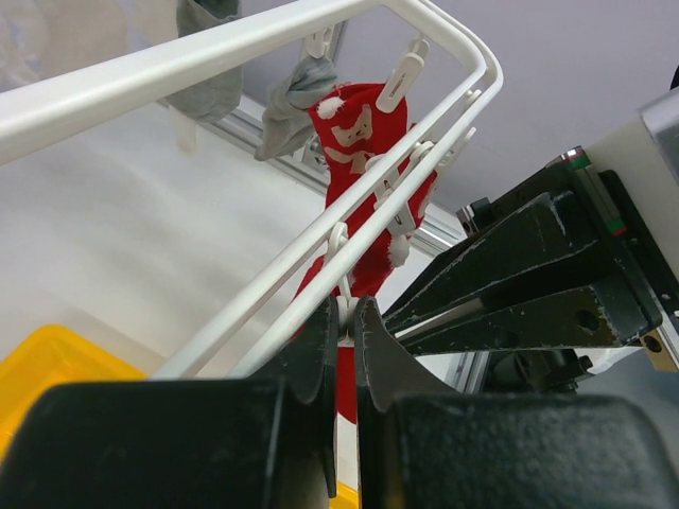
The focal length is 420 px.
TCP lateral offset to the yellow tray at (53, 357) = left 30.8 centimetres
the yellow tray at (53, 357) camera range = 43.0 centimetres
